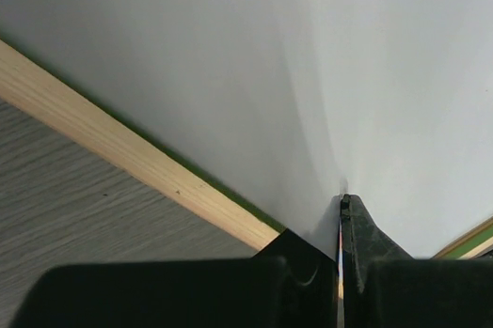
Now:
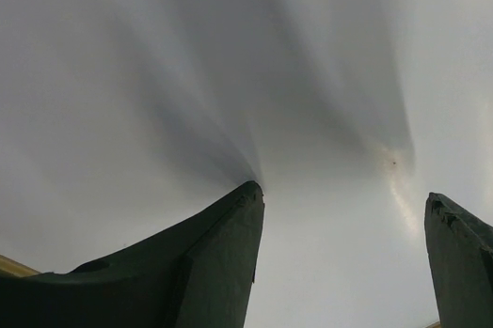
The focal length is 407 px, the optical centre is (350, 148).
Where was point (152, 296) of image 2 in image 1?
on the gripper
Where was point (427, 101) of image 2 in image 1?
out of view
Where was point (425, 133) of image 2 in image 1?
out of view
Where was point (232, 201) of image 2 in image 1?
on the gripper
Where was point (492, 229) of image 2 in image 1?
on the gripper
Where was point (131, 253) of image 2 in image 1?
on the gripper
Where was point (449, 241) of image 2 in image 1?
on the gripper
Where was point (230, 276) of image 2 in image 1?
on the gripper
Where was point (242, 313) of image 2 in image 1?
on the gripper
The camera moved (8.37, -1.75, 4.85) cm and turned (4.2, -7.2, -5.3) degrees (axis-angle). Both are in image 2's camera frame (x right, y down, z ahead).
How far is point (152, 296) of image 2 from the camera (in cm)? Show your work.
In image 1: it moves with the camera, so can't triangulate
Depth ≈ 6.7 cm
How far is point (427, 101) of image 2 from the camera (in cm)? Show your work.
In image 1: out of view, so can't triangulate
Depth ≈ 14.7 cm
